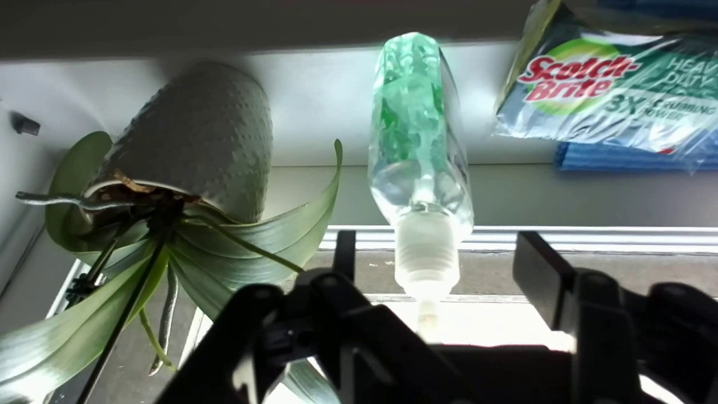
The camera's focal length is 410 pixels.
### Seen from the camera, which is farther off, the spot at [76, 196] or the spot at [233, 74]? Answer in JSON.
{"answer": "spot at [233, 74]"}

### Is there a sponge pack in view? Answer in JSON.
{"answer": true}

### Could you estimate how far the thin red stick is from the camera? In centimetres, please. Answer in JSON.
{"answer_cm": null}

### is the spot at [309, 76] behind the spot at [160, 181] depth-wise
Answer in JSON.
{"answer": true}

